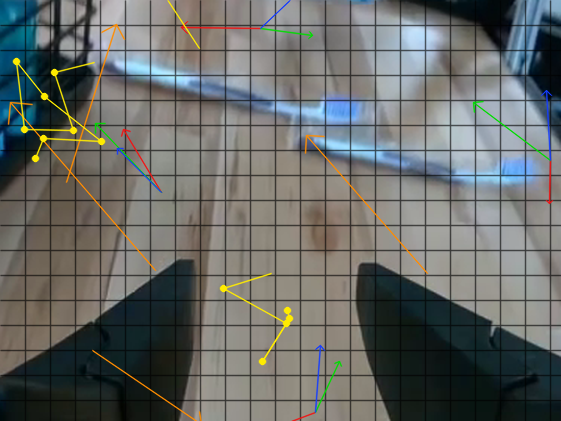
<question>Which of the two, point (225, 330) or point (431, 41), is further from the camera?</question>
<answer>Between point (225, 330) and point (431, 41), the object deeper in the scene is point (431, 41).</answer>
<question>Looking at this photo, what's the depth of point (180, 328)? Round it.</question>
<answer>In this image, the depth of point (180, 328) is roughly 3 inches.</answer>
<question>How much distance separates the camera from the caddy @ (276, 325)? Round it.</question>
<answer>The caddy @ (276, 325) appears at a camera distance of 9 inches.</answer>
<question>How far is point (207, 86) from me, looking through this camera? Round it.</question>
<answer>The estimated depth of point (207, 86) from the camera is 13 inches.</answer>
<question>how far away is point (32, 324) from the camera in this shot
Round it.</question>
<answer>The distance from the camera to point (32, 324) is 7 inches.</answer>
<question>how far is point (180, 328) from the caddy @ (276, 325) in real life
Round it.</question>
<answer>The caddy @ (276, 325) and point (180, 328) sit about 6 inches from each other.</answer>
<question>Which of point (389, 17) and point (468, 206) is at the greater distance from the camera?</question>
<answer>In this photo, of point (389, 17) and point (468, 206), the more distant one is point (389, 17).</answer>
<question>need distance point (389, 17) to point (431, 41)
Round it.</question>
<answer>The distance separating point (389, 17) and point (431, 41) is roughly 2 inches.</answer>
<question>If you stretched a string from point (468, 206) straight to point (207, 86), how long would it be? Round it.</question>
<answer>The vector from point (468, 206) to point (207, 86) has a length of 8 inches.</answer>
